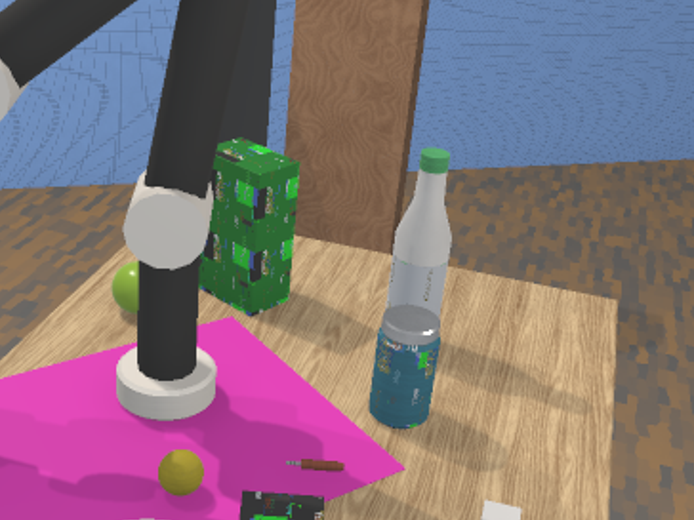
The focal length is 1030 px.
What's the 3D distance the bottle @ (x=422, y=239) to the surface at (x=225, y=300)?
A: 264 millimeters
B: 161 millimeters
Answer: A
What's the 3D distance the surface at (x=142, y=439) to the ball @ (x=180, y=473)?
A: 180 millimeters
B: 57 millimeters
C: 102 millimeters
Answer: C
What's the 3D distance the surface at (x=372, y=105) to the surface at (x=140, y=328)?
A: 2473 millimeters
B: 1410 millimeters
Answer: B
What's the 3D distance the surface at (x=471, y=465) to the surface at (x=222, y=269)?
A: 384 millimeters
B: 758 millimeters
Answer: A
